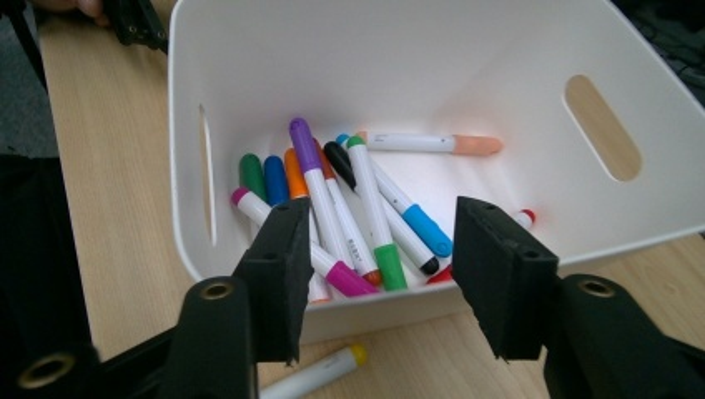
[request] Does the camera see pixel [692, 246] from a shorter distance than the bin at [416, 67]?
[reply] No
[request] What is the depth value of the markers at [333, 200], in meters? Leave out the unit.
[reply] 0.275
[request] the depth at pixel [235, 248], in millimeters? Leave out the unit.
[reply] 246
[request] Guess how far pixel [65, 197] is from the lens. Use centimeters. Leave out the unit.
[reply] 33.8
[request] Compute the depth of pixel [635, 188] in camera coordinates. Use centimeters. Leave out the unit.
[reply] 22.0
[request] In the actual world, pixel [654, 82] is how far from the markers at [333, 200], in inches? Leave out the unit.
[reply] 8.3
